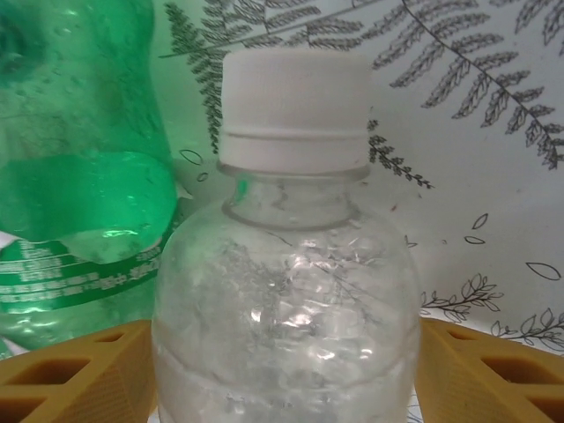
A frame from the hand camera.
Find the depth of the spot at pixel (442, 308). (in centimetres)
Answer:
10.3 cm.
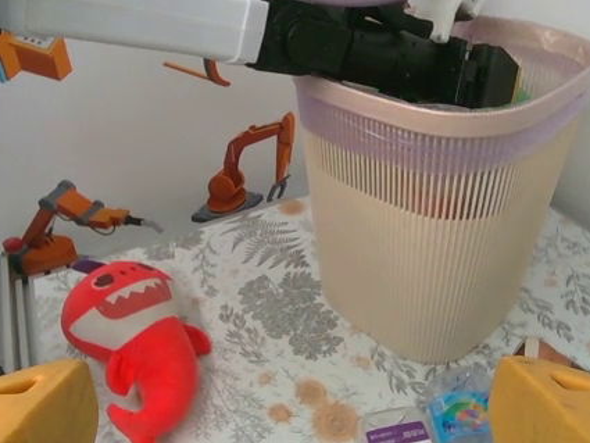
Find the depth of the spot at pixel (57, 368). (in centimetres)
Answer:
8.6 cm.
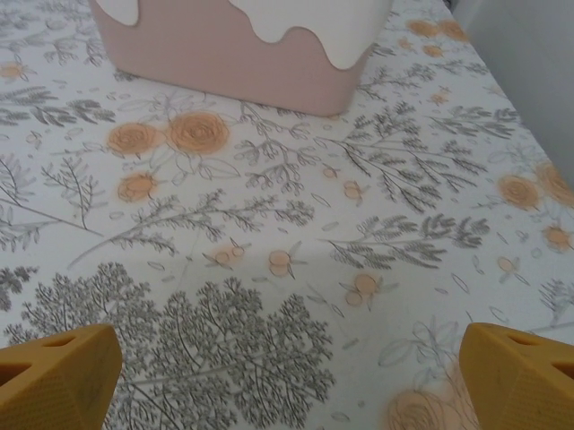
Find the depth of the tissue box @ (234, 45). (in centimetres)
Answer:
21.2 cm.
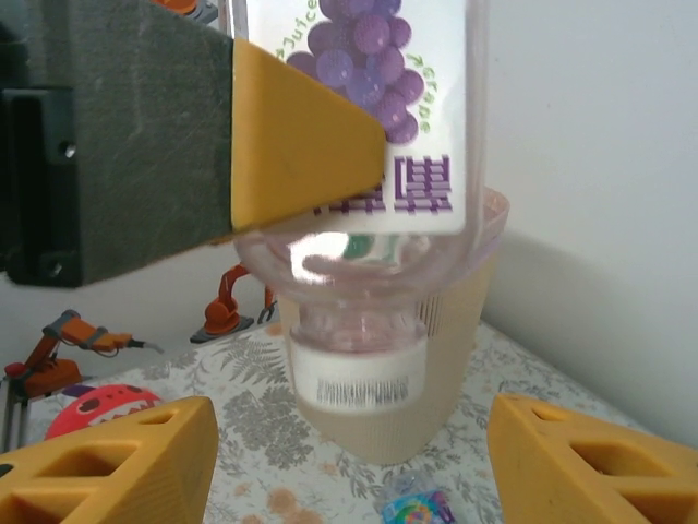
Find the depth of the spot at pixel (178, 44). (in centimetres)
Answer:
7.5 cm.
